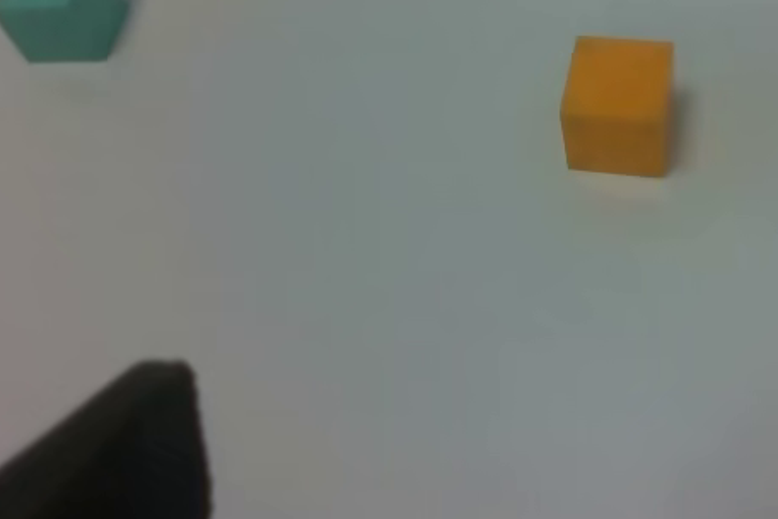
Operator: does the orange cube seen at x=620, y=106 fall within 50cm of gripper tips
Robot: yes
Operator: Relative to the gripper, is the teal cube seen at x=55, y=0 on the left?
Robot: yes
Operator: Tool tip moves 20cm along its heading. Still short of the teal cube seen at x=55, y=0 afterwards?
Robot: yes
